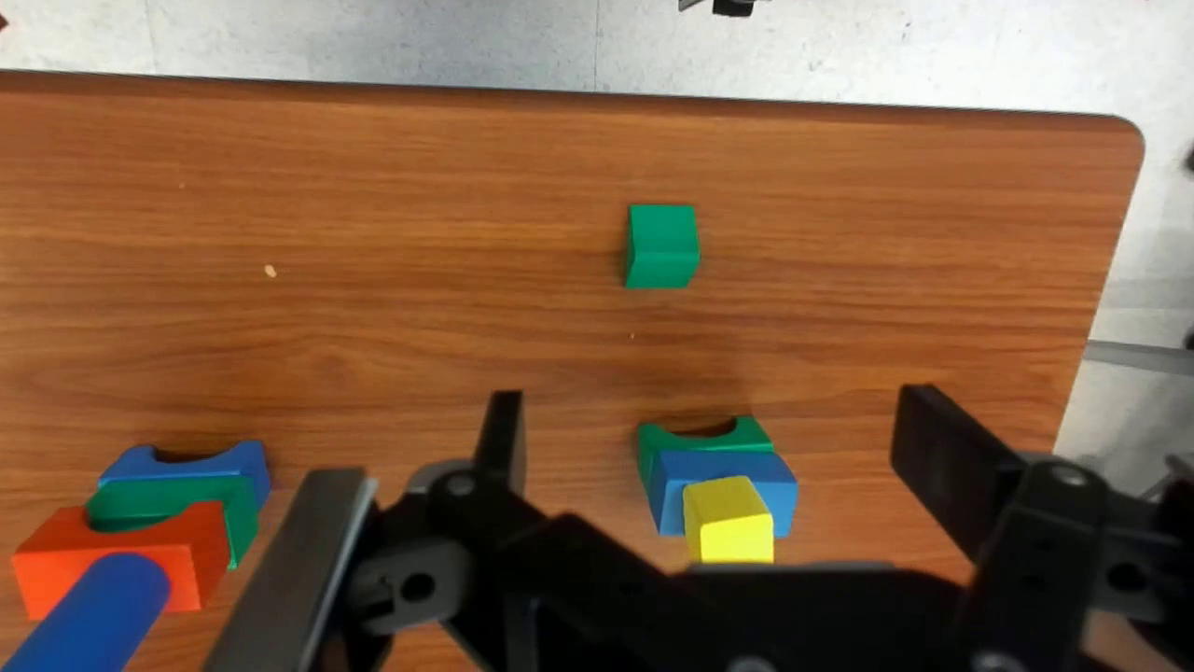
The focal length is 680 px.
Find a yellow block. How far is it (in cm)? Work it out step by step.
Location: (729, 522)
Edge pixels: (684, 519), (772, 519)
Apparent size = 772 - 684 = 88 px
Physical size ≈ 3.7 cm
Depth = focal length × physical size / apparent size = 680 × 3.7 / 88 = 28.6 cm
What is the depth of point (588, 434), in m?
0.358
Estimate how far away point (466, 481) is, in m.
0.114
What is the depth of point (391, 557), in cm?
11.0
